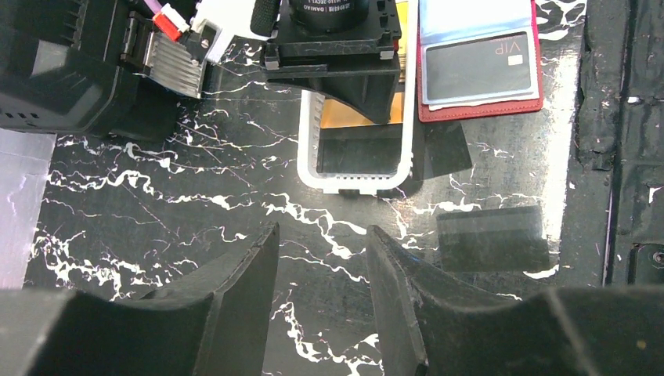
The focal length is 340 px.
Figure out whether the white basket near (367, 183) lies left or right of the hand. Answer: I'd say right.
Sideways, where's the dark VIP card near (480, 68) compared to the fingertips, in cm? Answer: About 14.2 cm right.
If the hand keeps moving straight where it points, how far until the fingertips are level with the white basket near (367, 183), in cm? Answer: 11.5 cm forward.
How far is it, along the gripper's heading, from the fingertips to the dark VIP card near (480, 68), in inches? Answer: Around 7.8 in forward.
